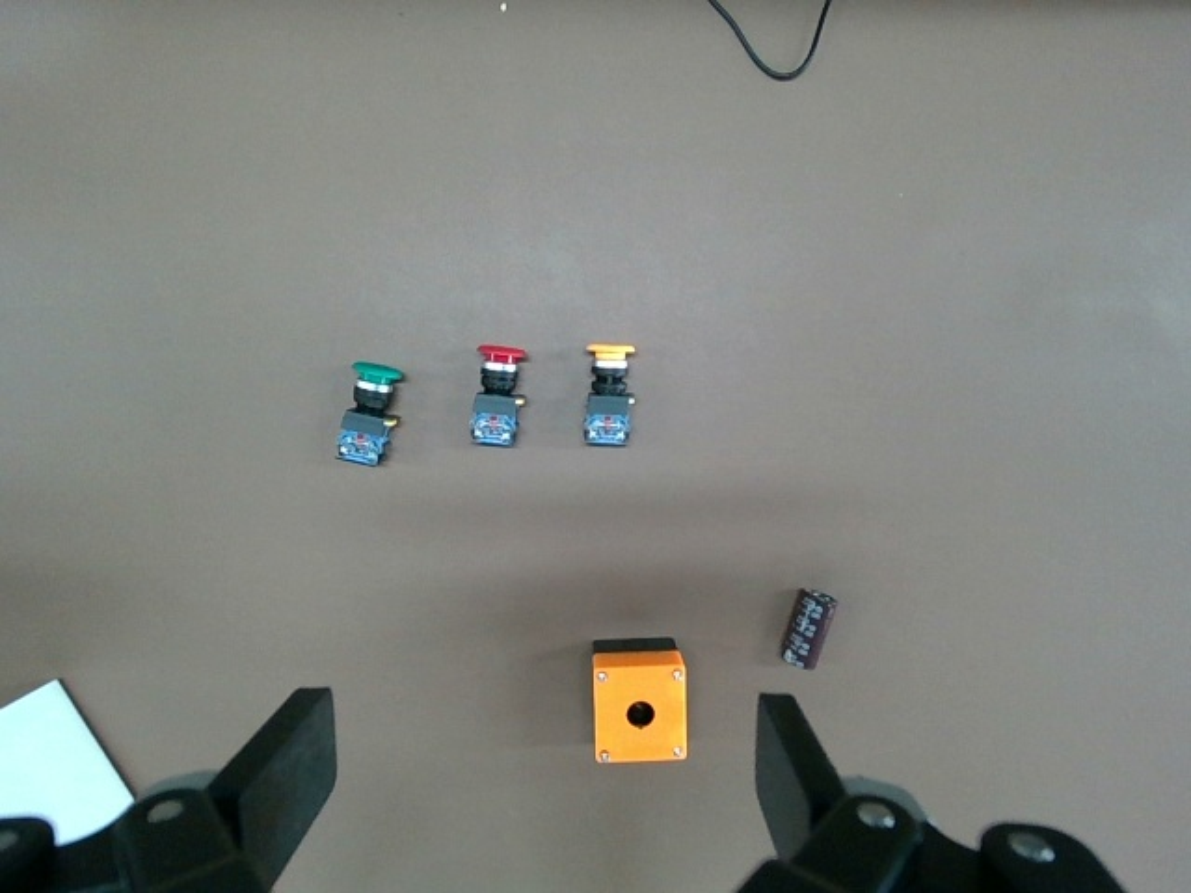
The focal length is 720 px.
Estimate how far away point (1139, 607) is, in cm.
63.1
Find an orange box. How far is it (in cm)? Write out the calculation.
Location: (639, 674)
Edges: (639, 640), (639, 761)
Apparent size = 761 - 640 = 121 px
Physical size ~ 9.3 cm
Distance = focal length * physical size / apparent size = 720 * 9.3 / 121 = 55.3 cm
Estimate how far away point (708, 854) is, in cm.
64.4
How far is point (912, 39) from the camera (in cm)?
57.4
